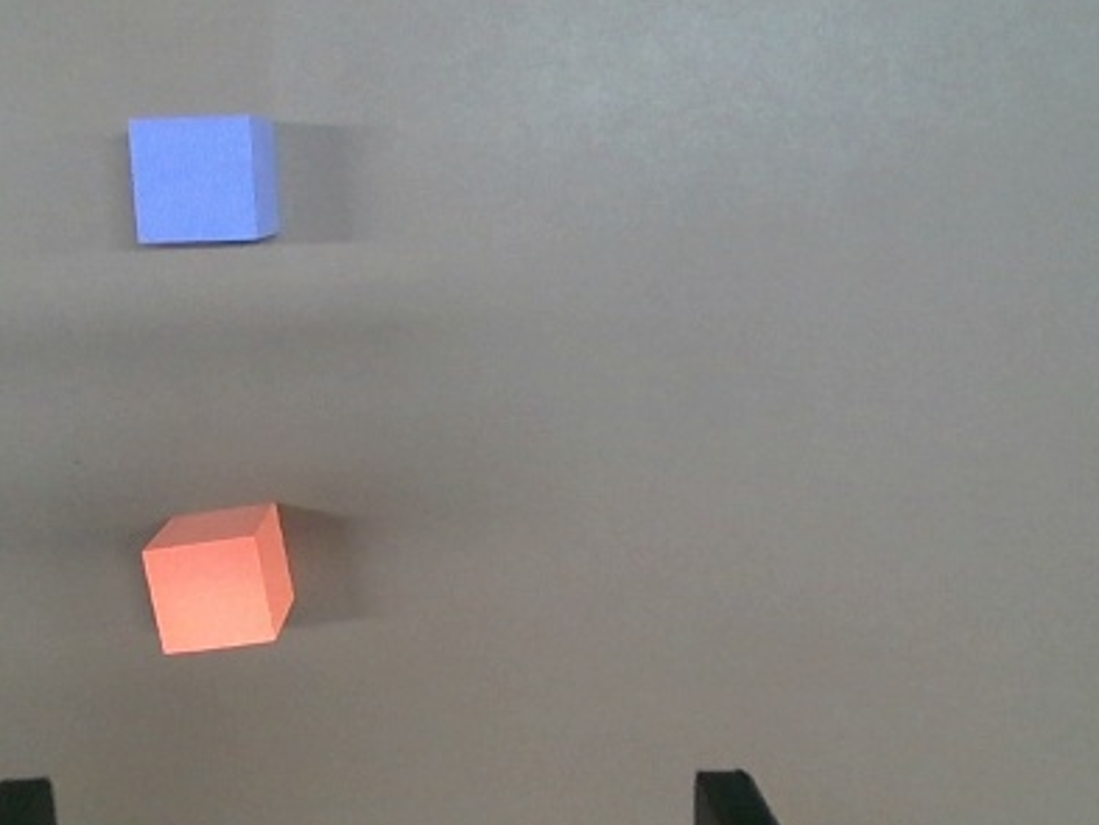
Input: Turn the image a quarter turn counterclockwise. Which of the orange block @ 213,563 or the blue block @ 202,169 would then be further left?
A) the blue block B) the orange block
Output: A) the blue block
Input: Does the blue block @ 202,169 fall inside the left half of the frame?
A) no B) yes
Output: B) yes
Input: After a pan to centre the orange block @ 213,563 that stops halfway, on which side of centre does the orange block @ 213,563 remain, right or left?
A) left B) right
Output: A) left
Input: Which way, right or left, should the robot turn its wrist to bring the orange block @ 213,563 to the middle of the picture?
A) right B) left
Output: B) left
